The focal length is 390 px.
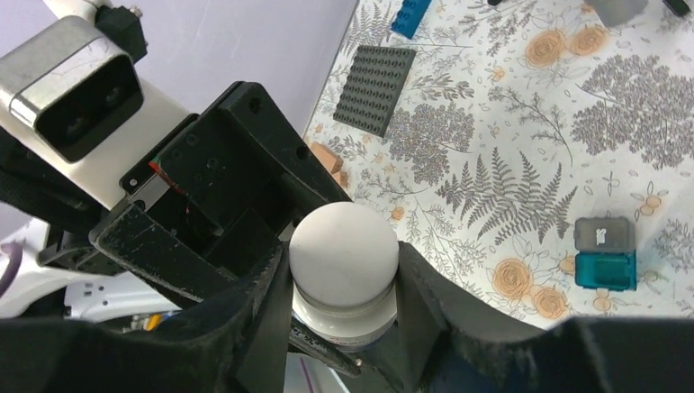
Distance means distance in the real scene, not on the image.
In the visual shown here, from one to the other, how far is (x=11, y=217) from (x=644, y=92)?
2.855 feet

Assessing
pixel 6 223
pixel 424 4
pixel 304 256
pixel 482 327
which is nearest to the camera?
pixel 482 327

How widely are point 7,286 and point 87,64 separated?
307 millimetres

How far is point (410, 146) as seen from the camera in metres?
0.52

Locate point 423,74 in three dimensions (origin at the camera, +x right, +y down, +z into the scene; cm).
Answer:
(10.3, -16.4, 52.7)

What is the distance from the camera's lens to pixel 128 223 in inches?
6.04

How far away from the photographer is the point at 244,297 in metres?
0.09

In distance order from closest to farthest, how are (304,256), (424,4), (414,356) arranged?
(414,356) → (304,256) → (424,4)

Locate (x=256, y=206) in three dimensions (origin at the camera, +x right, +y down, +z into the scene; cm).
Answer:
(-5.0, 0.6, 21.2)

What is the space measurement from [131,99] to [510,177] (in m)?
0.35

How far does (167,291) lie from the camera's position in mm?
172

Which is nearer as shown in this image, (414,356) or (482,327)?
(482,327)

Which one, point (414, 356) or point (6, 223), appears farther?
point (6, 223)

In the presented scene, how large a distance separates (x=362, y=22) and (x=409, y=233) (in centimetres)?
38.1

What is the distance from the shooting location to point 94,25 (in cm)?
14.8

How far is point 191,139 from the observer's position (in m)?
0.18

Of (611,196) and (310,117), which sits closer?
(611,196)

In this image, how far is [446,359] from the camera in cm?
7.2

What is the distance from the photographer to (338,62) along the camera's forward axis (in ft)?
2.26

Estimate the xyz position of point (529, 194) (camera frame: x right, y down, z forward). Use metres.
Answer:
(0.181, -0.002, 0.385)

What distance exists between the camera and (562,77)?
1.253 feet

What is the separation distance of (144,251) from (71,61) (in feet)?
0.24

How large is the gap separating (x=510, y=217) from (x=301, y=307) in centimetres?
31.2
